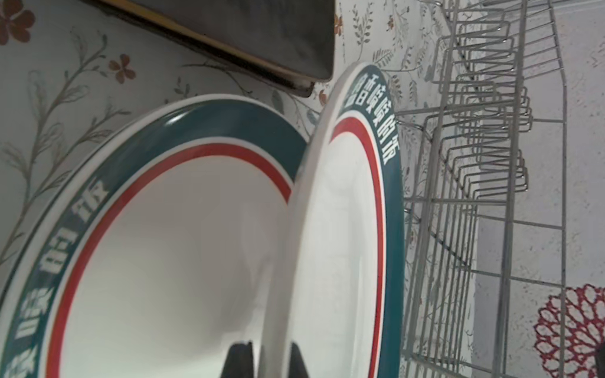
1. The spot at (538, 370) — depth?
A. 32.7 centimeters
B. 70.3 centimeters
C. 48.0 centimeters
B.
2. What distance separates the spot at (366, 72) from the spot at (381, 298)?
A. 12.3 centimeters
B. 26.8 centimeters
C. 5.6 centimeters
A.
3. Camera distance of the spot at (381, 298)?
A. 49.1 centimeters
B. 236.2 centimeters
C. 107.7 centimeters
D. 22.4 centimeters
D.
4. In this image, is the spot at (424, 75) over 77 centimeters away from the camera?
A. Yes
B. No
B.
5. camera to the spot at (366, 72) distance pls
A. 7.4 centimeters
B. 14.8 centimeters
B.
6. What's the straight distance from the spot at (314, 327) over to the spot at (352, 59)?
A. 23.1 centimeters
B. 14.7 centimeters
C. 36.5 centimeters
A.
7. Which object, the spot at (352, 59) or the spot at (314, 327), has more distance to the camera?
A. the spot at (314, 327)
B. the spot at (352, 59)
B.
8. Tell me how far it is between the spot at (144, 76) and the spot at (424, 75).
A. 18.2 centimeters
B. 37.8 centimeters
B.
